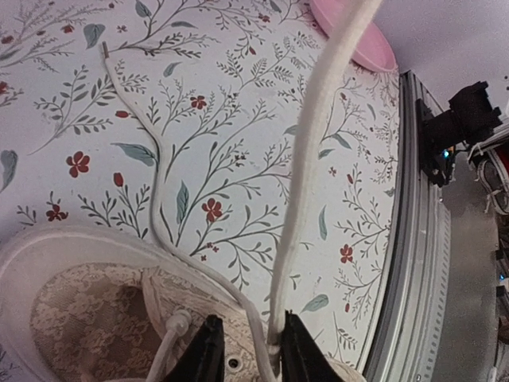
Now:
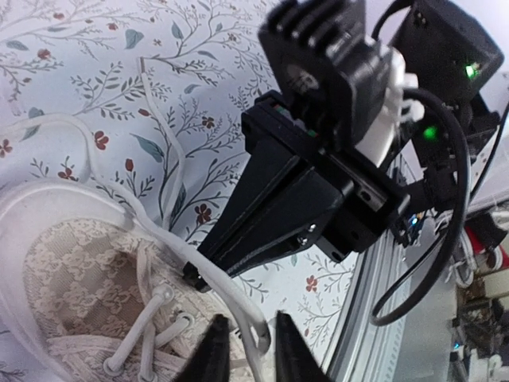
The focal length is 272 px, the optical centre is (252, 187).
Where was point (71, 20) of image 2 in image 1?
[21, 39]
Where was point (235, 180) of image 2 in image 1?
[242, 160]
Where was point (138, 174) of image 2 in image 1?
[131, 187]
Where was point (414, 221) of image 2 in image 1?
[446, 154]
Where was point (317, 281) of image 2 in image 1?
[352, 249]
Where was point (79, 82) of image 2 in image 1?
[44, 105]
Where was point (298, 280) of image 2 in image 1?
[331, 254]
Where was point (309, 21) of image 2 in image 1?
moved
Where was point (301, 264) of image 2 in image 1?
[333, 235]
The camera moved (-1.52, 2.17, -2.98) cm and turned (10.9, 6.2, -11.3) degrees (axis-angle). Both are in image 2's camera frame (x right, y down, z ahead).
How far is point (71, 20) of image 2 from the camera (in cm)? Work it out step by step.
Match in image 1: (21, 39)
Lens distortion: too large to triangulate
Depth by eye ≈ 17.7 cm
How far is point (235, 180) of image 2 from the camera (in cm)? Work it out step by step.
Match in image 1: (242, 160)
Lens distortion: small
Without the rotation = (242, 160) rotated by (-10.9, -6.2, 11.3) degrees = (213, 207)
Parallax in y = 207 - 180 = 27 px
Pixels from centre = 207 - 187 = 20 px
Depth = (focal length · move down - pixels from centre · move ahead) / parallax = (272 · 2.17 - 20 · (-2.98)) / 27 = (590.24 - (-59.6)) / 27 = 649.84 / 27 = 24.1 cm
